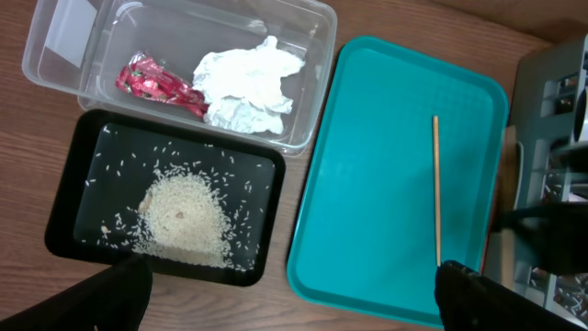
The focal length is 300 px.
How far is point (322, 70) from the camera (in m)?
0.363
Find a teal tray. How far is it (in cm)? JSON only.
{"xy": [362, 265], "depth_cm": 45.8}
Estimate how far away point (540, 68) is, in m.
0.487
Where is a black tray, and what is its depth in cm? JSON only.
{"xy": [96, 192], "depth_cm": 40.2}
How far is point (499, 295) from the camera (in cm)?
6.9
